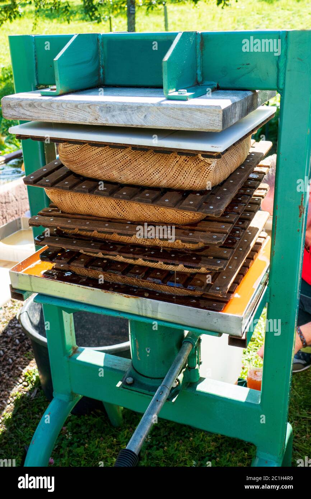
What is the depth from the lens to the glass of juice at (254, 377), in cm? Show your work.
Opposite edges: (256, 367), (254, 390)
True size parallel to the image plane ≈ 14.3 cm
Apparent size = √((256 − 254)² + (390 − 367)²) = 23 px
Focal length ≈ 490 px
Distance from the camera = focal length × true size / apparent size = 490 × 14.3 / 23 = 304.7 cm
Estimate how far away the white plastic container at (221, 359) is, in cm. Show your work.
Opposite edges: (223, 334), (223, 382)
True size parallel to the image plane ≈ 29.6 cm
Apparent size = 382 − 334 = 48 px
Distance from the camera = focal length × true size / apparent size = 490 × 29.6 / 48 = 302.2 cm
